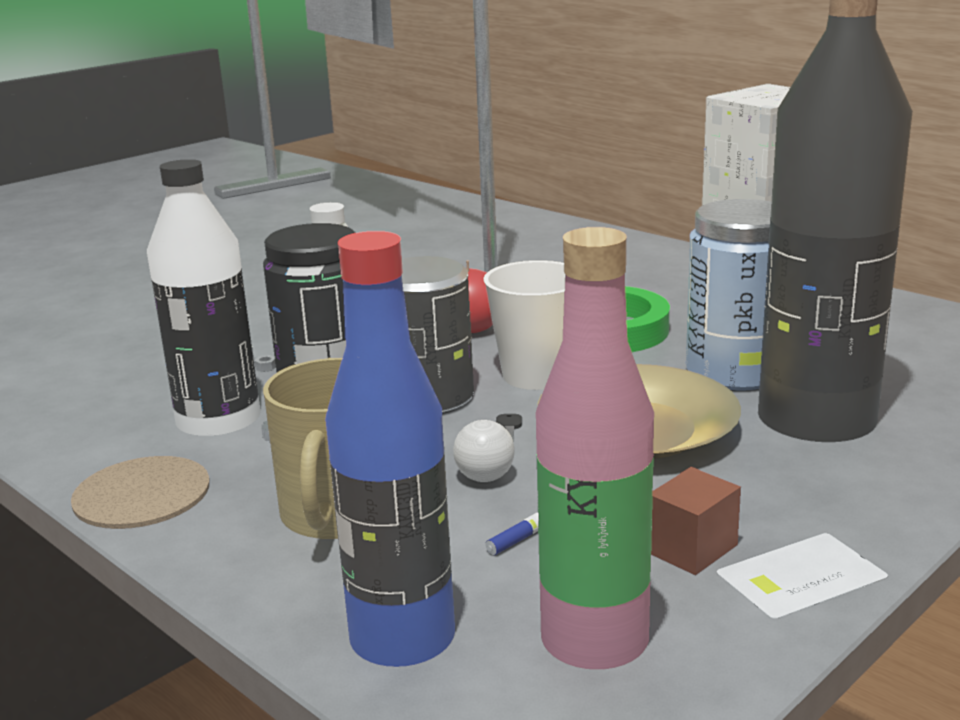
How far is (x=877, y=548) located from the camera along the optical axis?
2.273 ft

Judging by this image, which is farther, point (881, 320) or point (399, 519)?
point (881, 320)

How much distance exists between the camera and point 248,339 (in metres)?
0.870

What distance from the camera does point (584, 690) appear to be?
0.585 metres

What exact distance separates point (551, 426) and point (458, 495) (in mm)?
231

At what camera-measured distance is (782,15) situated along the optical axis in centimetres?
356.1

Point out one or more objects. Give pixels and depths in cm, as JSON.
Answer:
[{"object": "battery", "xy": [512, 535], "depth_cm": 70.7}, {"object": "bottle", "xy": [201, 308], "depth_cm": 82.9}]

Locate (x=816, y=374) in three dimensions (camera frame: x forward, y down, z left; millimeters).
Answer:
(800, 10, -239)

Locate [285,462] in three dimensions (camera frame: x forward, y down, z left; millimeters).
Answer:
(717, 65, 124)

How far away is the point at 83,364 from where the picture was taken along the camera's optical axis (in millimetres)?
1009

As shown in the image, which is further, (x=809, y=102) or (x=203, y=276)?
(x=203, y=276)

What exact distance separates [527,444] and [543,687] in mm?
270

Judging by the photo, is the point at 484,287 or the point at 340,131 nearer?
the point at 484,287

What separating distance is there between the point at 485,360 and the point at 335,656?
1.330 ft

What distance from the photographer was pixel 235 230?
4.501ft

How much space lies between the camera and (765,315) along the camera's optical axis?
0.827 m

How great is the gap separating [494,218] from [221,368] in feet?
1.139

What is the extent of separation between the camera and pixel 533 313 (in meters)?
0.884
